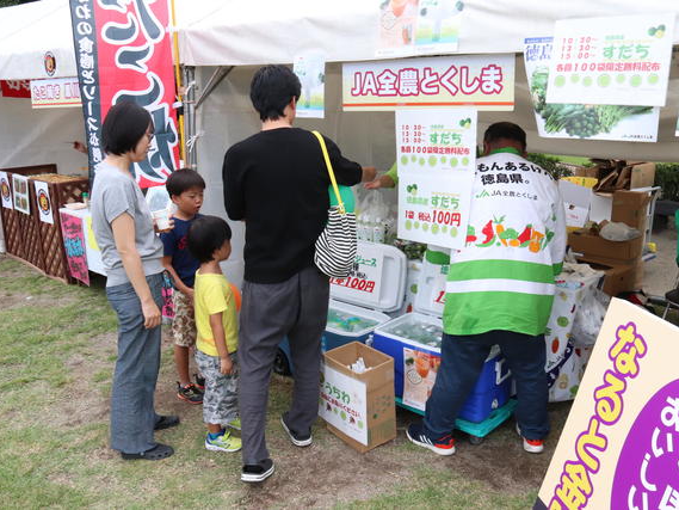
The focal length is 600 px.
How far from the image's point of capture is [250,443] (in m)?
2.82

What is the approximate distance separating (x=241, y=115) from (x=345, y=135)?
145 cm

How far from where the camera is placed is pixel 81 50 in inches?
150

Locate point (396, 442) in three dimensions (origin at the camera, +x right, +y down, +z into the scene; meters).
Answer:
(0.31, 1.01, 3.19)

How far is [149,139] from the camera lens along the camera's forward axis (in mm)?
2739

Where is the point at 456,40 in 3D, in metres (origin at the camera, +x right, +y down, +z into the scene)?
(0.51, -0.93, 2.57)

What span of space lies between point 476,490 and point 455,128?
171 centimetres

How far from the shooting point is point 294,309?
2.74 m

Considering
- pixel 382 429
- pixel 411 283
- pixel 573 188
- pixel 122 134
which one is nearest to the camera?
pixel 122 134

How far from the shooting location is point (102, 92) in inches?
151

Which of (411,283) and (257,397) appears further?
(411,283)

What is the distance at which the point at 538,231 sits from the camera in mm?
2718

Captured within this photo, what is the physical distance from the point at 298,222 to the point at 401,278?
1.36 m

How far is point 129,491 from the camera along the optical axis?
2850mm

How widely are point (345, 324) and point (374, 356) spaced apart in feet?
1.85

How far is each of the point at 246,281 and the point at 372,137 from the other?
333 cm

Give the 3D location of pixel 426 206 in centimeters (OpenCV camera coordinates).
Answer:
(45, -25, 306)

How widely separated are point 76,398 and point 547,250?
117 inches

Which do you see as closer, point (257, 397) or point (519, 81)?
point (257, 397)

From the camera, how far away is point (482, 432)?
3071mm

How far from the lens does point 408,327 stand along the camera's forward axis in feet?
11.8

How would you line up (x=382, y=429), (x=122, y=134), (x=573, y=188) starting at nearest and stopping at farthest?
(x=122, y=134) < (x=382, y=429) < (x=573, y=188)

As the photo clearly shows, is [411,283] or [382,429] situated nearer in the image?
[382,429]
